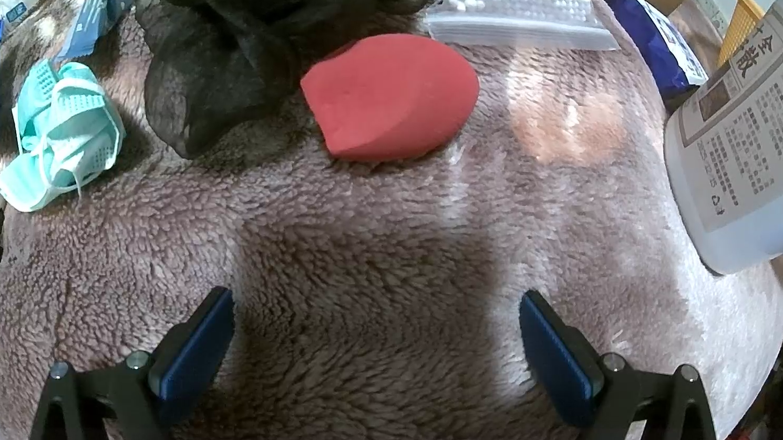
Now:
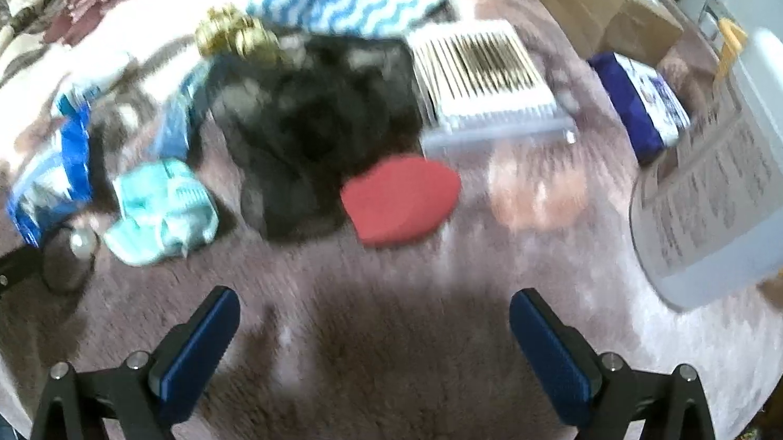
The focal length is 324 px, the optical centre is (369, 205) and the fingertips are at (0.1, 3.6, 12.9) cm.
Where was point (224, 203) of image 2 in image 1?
[137, 119]
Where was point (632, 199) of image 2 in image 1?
[666, 140]
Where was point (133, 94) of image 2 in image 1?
[56, 4]
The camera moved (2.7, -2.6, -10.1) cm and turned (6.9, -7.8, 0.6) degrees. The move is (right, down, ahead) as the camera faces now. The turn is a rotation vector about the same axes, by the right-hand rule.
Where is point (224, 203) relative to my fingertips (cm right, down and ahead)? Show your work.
Same point in image 1: (137, 119)
Lens distortion: too large to triangulate
Depth: about 17.1 cm
Right of the camera: about -8.2 cm
Down from the camera: about -0.1 cm
From the fingertips = (right, down, depth) - fingertips = (-8.2, -0.1, 17.1) - (0.1, 3.6, 12.9) = (-8.3, -3.7, 4.2) cm
Between the fingers? no
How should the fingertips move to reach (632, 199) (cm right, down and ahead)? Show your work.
Same point in image 1: (666, 140)
Lens distortion: too large to triangulate
Depth: about 14.9 cm
Right of the camera: about 16.0 cm
Down from the camera: about -0.3 cm
From the fingertips = (right, down, depth) - fingertips = (16.0, -0.3, 14.9) - (0.1, 3.6, 12.9) = (15.9, -3.9, 2.0) cm
Between the fingers? no
